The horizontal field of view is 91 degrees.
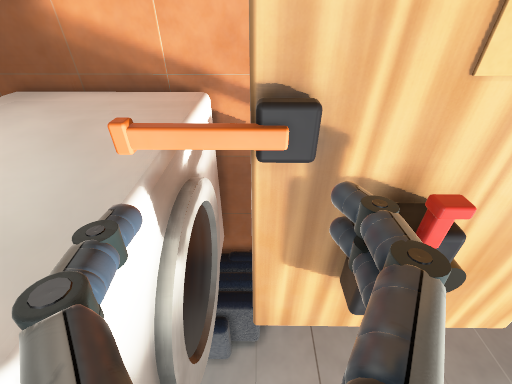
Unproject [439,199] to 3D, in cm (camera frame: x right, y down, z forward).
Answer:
(13.5, 0.5, 18.4)

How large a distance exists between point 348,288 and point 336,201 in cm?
21.8

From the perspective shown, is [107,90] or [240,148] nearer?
[240,148]

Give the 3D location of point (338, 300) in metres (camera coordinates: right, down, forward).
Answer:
(0.117, 0.154, 0.356)

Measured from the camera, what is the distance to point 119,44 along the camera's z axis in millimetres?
787

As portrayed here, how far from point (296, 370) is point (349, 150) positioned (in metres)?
1.346

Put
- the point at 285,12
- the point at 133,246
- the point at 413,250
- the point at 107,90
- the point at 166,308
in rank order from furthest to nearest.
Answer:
the point at 107,90 → the point at 166,308 → the point at 133,246 → the point at 285,12 → the point at 413,250

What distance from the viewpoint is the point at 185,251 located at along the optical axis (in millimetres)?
478

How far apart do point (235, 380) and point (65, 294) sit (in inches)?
55.48

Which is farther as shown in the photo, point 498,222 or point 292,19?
point 498,222

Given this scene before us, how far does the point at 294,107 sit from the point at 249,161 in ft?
2.757

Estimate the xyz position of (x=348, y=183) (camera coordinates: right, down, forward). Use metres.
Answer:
(0.041, -0.004, 0.110)

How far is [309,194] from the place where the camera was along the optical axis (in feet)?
0.823

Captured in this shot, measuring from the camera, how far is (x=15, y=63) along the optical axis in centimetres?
82.2

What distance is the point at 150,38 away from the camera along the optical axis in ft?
2.547

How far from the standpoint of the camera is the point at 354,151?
223mm

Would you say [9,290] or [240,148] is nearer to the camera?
[240,148]

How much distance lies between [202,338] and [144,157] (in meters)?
0.535

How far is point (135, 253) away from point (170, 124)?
0.226 m

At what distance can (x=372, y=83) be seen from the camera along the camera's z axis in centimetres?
19.1

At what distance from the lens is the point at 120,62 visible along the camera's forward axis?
0.816 meters

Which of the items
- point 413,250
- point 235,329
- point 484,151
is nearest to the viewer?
point 413,250

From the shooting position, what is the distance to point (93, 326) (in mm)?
62
